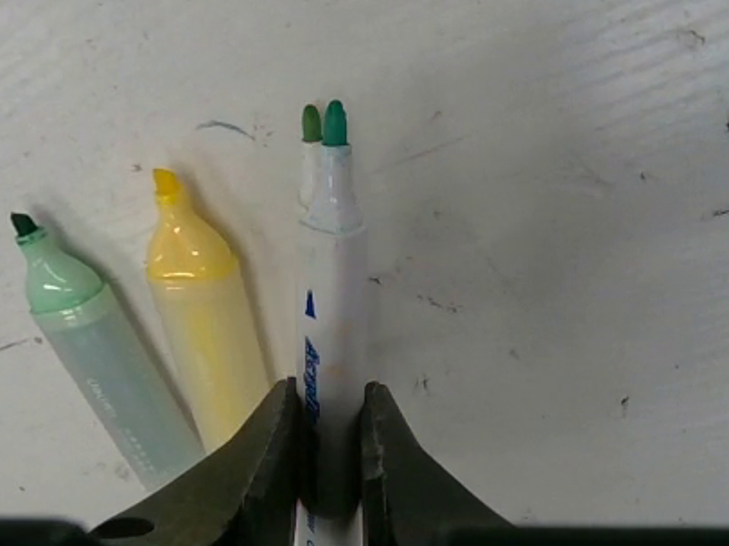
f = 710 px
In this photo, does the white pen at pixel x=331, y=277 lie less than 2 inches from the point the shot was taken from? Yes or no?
No
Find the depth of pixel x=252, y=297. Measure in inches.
Roughly 7.2 inches from the viewpoint.
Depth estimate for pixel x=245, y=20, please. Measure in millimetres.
Pixel x=245, y=20 sits about 147 millimetres away.
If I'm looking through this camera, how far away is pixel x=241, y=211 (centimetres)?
The camera is 17.0 centimetres from pixel x=241, y=211.
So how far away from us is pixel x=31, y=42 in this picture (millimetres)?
Around 159 millimetres.
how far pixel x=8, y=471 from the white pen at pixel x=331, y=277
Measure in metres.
My estimate is 0.187 metres.
